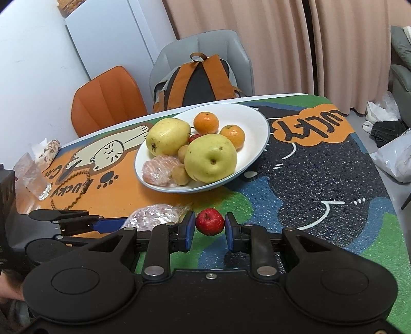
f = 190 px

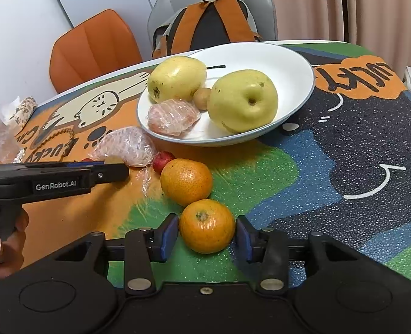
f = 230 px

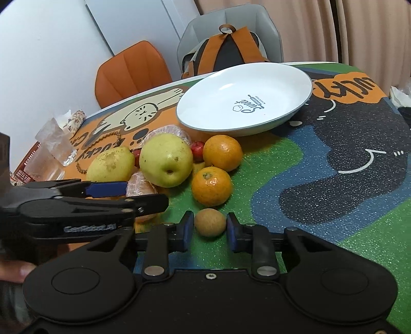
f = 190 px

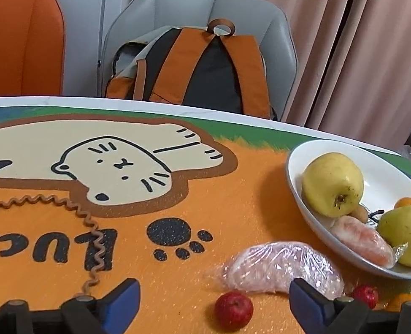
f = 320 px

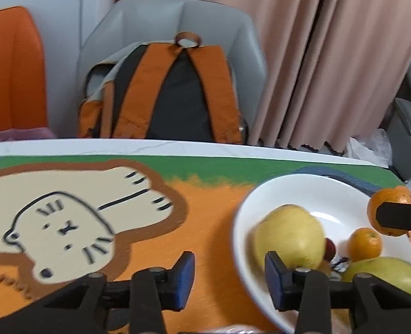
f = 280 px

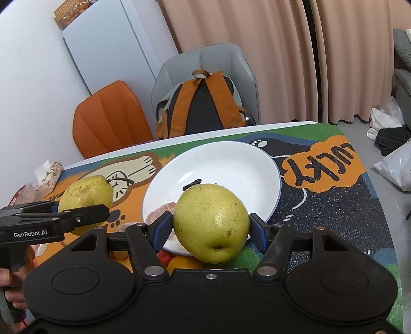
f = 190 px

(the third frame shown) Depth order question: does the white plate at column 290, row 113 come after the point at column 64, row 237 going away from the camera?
Yes
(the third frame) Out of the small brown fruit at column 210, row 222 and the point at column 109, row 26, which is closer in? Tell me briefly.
the small brown fruit at column 210, row 222
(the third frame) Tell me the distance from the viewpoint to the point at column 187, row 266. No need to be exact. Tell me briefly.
6 in or so.
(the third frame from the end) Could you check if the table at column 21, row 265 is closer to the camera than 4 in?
No
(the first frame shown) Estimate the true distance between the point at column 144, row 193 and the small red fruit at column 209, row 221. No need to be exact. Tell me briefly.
roughly 7 in
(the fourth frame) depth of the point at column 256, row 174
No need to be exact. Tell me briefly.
Roughly 14 in from the viewpoint.
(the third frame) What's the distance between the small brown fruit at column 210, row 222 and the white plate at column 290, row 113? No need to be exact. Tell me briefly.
Somewhere around 6 in.
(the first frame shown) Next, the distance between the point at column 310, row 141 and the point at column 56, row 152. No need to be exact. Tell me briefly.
Around 33 in.
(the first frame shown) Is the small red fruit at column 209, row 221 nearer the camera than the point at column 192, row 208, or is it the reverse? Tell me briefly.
the small red fruit at column 209, row 221
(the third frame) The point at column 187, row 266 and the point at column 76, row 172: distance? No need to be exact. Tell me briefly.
Best guess: 14 in.
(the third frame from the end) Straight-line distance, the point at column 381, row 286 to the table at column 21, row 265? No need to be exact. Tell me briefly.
Just about 12 in.
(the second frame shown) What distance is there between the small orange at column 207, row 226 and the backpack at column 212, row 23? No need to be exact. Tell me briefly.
I'd say 26 in.
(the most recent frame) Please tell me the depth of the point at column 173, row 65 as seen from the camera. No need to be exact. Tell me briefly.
That's 30 in.
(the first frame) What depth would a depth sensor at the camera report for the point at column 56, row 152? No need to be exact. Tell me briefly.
The point at column 56, row 152 sits about 23 in away.
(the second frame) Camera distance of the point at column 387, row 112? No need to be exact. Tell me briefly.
8 in, roughly.
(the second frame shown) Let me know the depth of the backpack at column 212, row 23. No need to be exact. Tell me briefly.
Approximately 23 in.
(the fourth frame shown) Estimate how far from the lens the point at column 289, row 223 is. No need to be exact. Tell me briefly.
Roughly 12 in from the viewpoint.
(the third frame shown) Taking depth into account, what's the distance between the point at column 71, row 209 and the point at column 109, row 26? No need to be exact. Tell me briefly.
I get 52 in.
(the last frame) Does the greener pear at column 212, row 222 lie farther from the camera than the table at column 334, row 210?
No
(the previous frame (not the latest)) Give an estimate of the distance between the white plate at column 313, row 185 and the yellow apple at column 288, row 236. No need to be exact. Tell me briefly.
5 in or so.
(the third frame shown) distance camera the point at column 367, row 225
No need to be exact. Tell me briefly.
Around 5 in.
